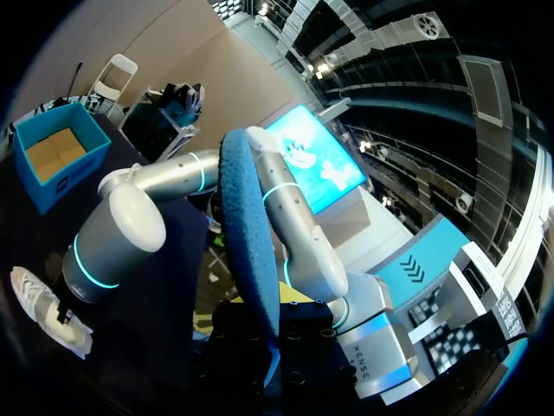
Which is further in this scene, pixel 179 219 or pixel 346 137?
pixel 346 137

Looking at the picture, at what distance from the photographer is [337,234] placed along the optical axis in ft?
9.05

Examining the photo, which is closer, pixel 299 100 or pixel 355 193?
pixel 299 100

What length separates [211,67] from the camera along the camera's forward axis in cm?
160.4

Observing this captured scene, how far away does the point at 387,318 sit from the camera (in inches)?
12.81

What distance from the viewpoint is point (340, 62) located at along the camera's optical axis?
12.853ft

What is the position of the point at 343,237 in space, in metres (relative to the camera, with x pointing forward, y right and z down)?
(2.844, 1.106, 0.403)

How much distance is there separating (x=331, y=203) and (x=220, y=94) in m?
1.77

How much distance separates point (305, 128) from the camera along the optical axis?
5.416 feet

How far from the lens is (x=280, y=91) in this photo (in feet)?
6.05

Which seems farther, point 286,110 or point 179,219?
point 286,110

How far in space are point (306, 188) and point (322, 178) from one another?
0.565 ft

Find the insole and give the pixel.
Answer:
(247,251)

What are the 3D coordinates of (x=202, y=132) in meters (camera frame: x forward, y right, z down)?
(1.967, -0.901, -0.983)

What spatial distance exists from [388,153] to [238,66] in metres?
5.35

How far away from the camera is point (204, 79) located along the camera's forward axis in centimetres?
166.4

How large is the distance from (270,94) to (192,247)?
6.304 feet

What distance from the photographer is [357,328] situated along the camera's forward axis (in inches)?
14.65
